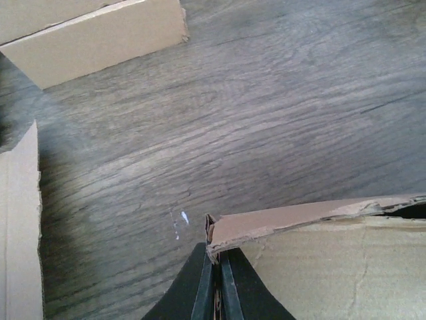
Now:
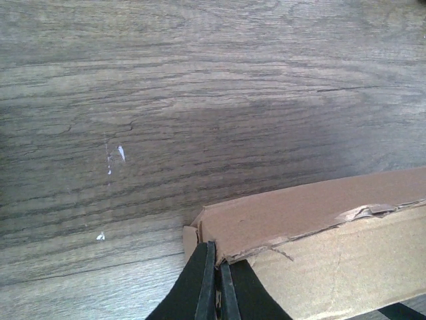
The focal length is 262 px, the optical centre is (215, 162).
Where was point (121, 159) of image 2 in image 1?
[185, 223]
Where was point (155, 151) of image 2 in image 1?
[214, 209]
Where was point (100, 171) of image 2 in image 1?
[169, 237]
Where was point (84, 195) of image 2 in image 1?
[159, 263]
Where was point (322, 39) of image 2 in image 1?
[349, 65]
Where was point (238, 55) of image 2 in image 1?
[271, 105]
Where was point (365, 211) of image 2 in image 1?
moved
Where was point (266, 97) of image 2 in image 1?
[308, 133]
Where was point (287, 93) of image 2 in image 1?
[329, 124]
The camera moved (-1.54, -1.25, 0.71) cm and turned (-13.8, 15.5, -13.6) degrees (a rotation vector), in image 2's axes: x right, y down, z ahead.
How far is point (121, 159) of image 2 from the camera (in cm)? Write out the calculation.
Match in image 1: (185, 223)
Lens distortion: small
Without the rotation = (185, 223) rotated by (13.8, -15.5, 13.6) degrees = (104, 143)
Parallax in x = 104 - 121 = -17 px
Pixels from centre = 104 - 215 = -111 px
Depth = (focal length * move right - pixels from centre * move ahead) / parallax = (262 * (-1.54) - (-111) * 0.71) / (-17) = (-403.48 - (-78.81)) / (-17) = -324.67 / (-17) = 19.1 cm
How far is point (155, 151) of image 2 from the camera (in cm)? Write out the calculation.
Match in image 1: (214, 209)
Lens distortion: small
Without the rotation = (214, 209) rotated by (13.8, -15.5, 13.6) degrees = (138, 136)
Parallax in x = 138 - 155 = -17 px
Pixels from centre = 138 - 215 = -77 px
Depth = (focal length * move right - pixels from centre * move ahead) / parallax = (262 * (-1.54) - (-77) * 0.71) / (-17) = (-403.48 - (-54.67)) / (-17) = -348.81 / (-17) = 20.5 cm
